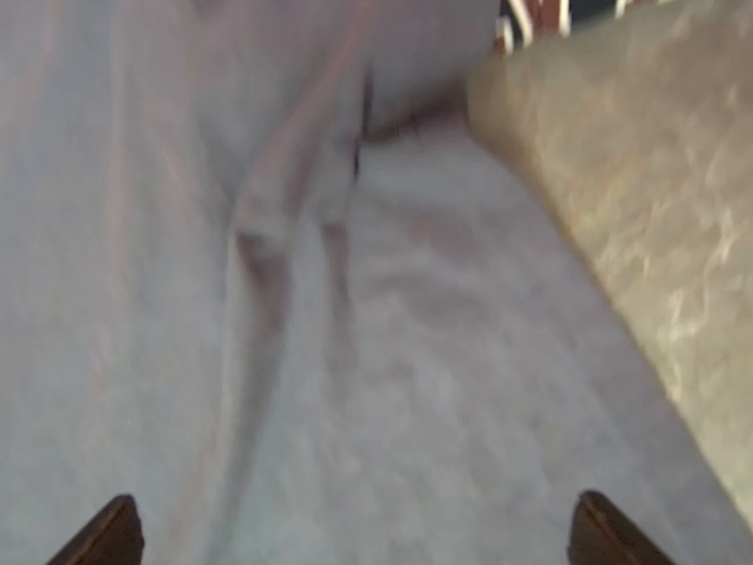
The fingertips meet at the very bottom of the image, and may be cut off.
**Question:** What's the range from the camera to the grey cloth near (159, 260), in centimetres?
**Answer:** 23.5

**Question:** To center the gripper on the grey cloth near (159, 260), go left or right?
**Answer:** left

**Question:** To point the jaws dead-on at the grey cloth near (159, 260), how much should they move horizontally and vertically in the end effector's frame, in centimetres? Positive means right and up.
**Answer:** [-8.7, -2.6]

